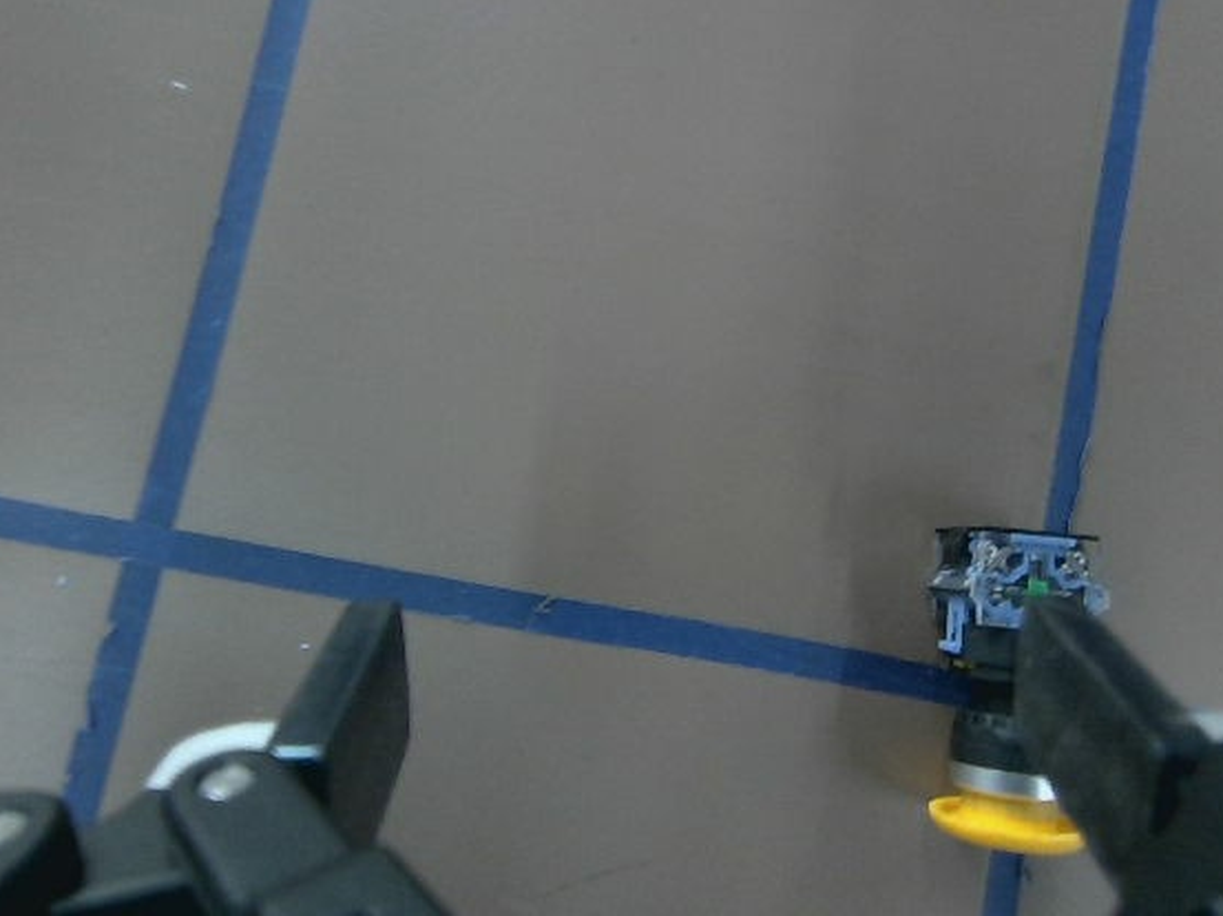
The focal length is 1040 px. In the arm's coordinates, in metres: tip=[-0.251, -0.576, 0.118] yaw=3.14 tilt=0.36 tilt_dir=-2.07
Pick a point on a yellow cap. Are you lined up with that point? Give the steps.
Yellow cap: pixel (1018, 826)
Going straight down, the gripper lands at: (610, 576)
Error right in the picture ~ 0.099 m
Error up in the picture ~ -0.062 m
Picture right, in the arm's axes = (cos(yaw), sin(yaw)) = (cos(3.14), sin(3.14)) = (-1.000, 0.002)
Picture up, in the arm's axes = (-sin(yaw), cos(yaw)) = (-0.002, -1.000)
Move = error right * picture right + error up * picture up = 0.099 * (-1.000, 0.002) + (-0.062) * (-0.002, -1.000) = (-0.099, 0.062) m
Goal = tip + move = (-0.251, -0.576) + (-0.099, 0.062) = (-0.350, -0.514) m
Length of the move = sqrt((-0.099)**2 + 0.062**2) = 0.117 m
Lined up (within 0.02 m)? 0.117 >= 0.02, so no
